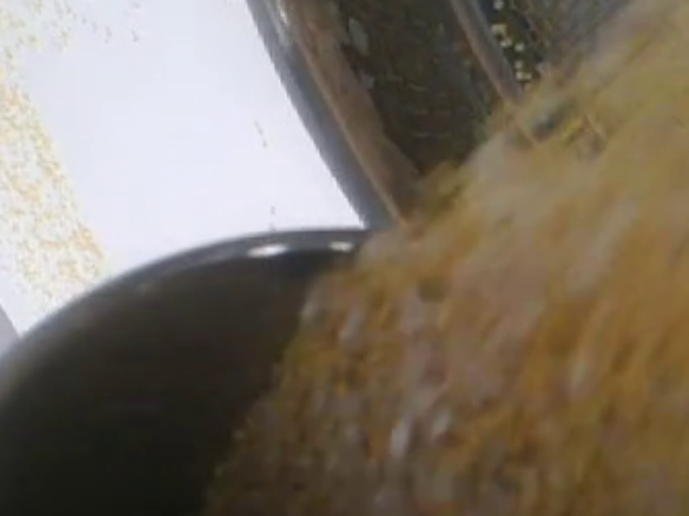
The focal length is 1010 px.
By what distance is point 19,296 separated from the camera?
0.506 metres

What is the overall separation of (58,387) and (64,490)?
0.035 ft

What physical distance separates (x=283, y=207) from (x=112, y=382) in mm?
185

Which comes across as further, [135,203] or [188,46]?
[135,203]

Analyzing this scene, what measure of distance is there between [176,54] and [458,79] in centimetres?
12.3

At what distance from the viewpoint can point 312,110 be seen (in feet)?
0.542

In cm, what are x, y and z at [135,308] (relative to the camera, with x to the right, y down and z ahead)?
(-2.1, 0.5, 10.2)

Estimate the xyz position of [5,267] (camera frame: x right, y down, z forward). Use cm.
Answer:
(-16.7, 0.5, 49.7)

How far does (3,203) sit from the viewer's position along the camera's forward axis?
1.488 feet

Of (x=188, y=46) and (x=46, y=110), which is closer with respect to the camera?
(x=188, y=46)

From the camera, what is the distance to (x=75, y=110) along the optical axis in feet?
1.150

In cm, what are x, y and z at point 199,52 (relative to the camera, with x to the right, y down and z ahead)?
(-3.9, -5.5, 27.5)

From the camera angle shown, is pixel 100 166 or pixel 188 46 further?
pixel 100 166

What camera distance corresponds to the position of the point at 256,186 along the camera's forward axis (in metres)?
0.290

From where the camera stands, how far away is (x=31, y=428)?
96 millimetres

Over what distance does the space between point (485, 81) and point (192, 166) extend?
0.475ft

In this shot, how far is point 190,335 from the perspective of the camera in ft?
0.346

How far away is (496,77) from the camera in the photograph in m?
0.184

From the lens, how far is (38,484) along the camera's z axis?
9.7 cm

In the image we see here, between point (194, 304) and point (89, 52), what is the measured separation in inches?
9.35
